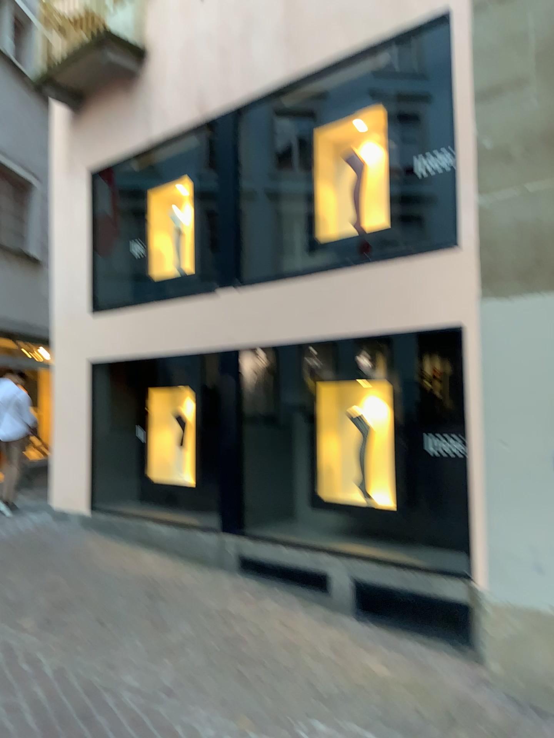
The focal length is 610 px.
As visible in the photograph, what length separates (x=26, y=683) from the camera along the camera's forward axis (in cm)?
353

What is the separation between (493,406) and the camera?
3.78 meters

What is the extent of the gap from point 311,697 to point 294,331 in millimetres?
2625

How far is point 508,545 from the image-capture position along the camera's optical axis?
12.0 ft

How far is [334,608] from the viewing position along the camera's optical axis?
15.2 feet

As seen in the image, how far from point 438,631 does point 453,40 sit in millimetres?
4069

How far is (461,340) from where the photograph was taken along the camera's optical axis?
3930 mm

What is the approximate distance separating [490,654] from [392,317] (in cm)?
227

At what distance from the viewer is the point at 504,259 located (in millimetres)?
3824

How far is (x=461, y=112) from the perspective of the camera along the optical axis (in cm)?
412

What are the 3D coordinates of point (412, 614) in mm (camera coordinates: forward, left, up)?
(4285, -956, -1771)

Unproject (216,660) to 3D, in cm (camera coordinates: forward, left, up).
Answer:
(394, 38, -192)

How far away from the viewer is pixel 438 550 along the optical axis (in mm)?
4496

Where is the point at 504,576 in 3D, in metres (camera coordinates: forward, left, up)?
(3.65, -1.37, -1.29)

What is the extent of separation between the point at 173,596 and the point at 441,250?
337 centimetres

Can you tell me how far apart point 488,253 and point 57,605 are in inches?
157

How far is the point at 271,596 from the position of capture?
16.1 ft
